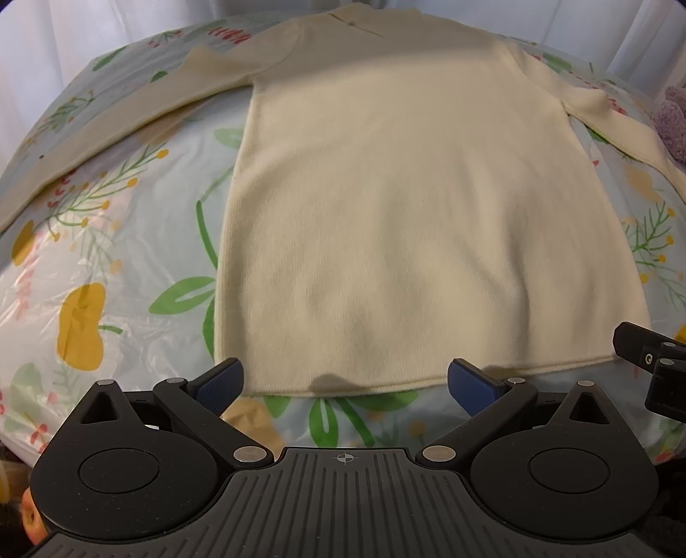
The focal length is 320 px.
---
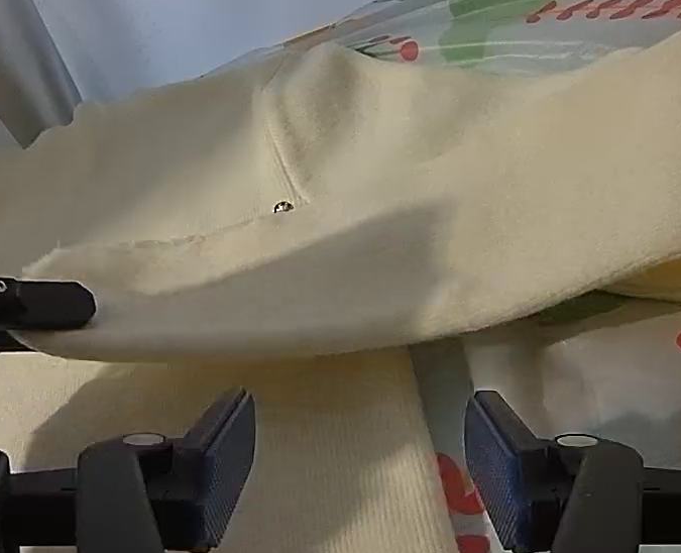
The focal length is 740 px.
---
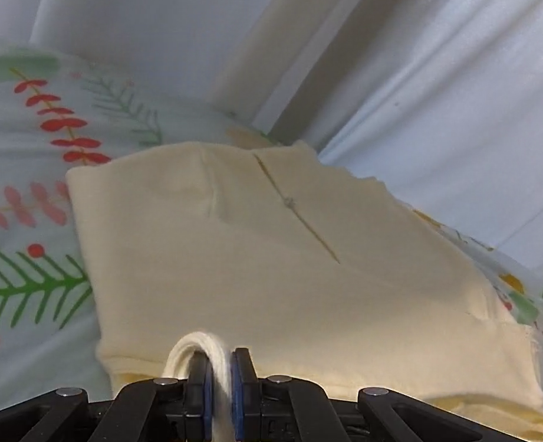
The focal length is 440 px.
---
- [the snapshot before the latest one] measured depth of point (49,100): 20.9 inches
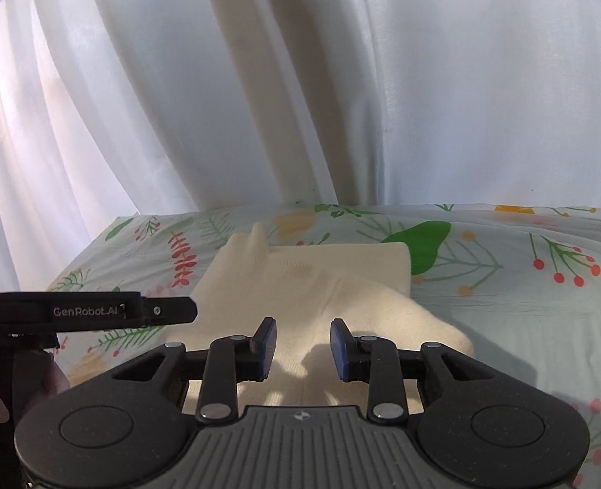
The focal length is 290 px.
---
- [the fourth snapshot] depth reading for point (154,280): 14.2 inches
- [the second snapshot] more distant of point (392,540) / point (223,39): Point (223,39)
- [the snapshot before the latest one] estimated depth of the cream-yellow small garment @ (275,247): 12.2 inches
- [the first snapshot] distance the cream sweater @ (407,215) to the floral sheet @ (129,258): 8.9 inches
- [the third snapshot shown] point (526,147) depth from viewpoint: 19.1 inches
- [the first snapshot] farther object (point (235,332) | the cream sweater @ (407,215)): The cream sweater @ (407,215)
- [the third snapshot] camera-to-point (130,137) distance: 12.4 inches
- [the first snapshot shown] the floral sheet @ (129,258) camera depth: 8.7 inches
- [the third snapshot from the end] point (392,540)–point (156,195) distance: 9.4 inches
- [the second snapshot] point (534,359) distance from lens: 8.8 inches
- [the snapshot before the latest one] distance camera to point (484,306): 16.5 inches
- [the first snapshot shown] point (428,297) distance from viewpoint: 8.1 inches
